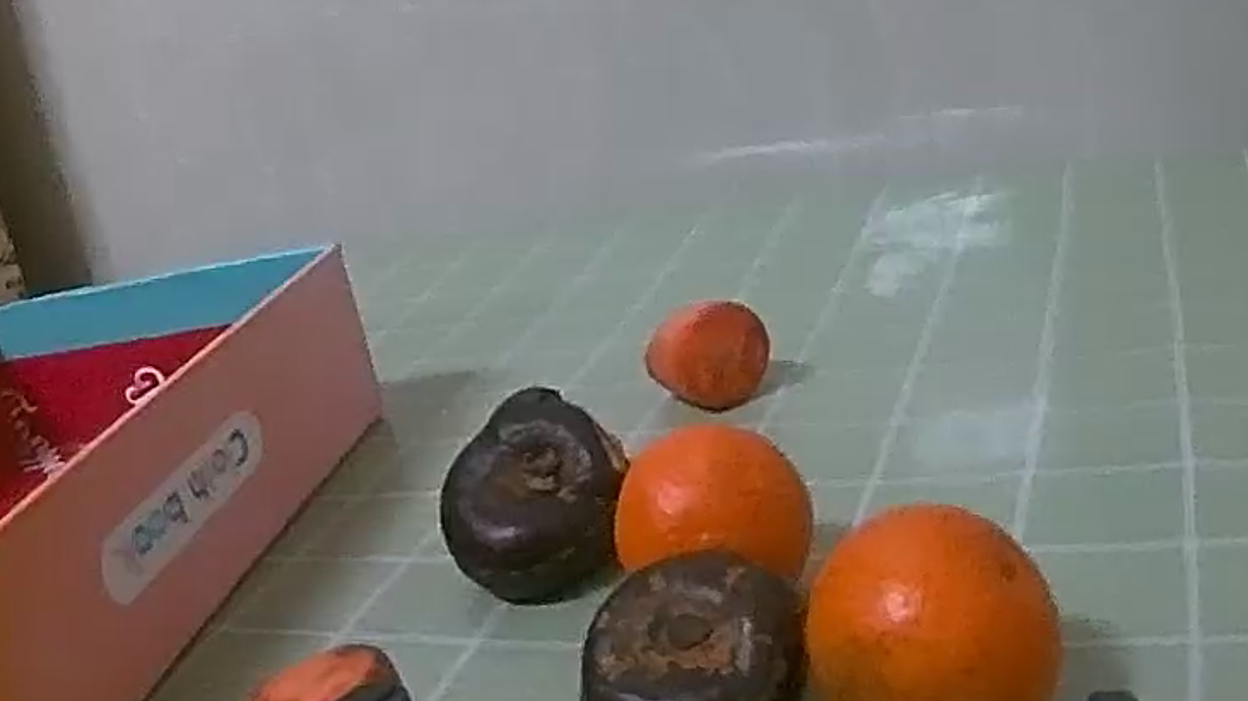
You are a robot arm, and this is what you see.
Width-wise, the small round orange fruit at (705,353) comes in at 31 mm.
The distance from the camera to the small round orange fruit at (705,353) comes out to 348 mm.
